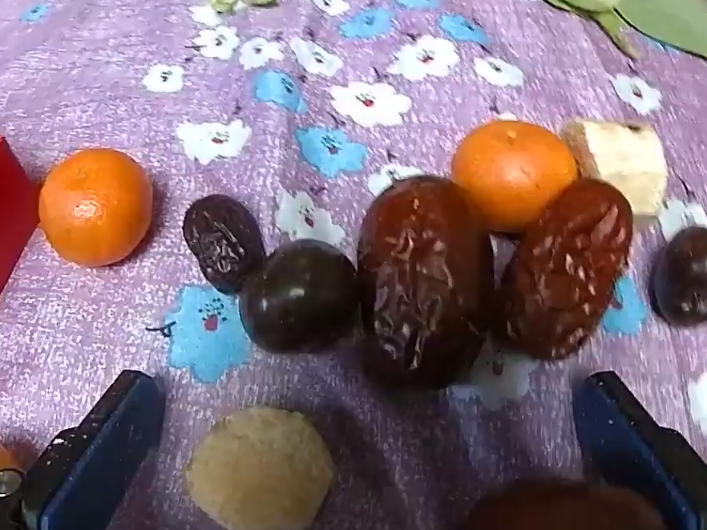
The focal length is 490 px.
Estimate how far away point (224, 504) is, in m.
0.083
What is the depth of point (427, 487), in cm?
9.9
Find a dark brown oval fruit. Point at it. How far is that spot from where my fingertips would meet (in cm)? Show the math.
Where the fingertips would meet: at (368, 360), depth ≈ 13.1 cm
Dark brown oval fruit: at (221, 232), depth ≈ 11.9 cm
Ahead = object depth - fingertip depth = 11.9 - 13.1 = -1.2 cm
Right of the fingertips ≈ -3.7 cm
Down from the fingertips ≈ -3.5 cm
Distance = √(ahead² + right² + down²) = √((-1.2)² + (-3.7)² + (-3.5)²) = 5.2 cm
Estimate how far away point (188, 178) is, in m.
0.147
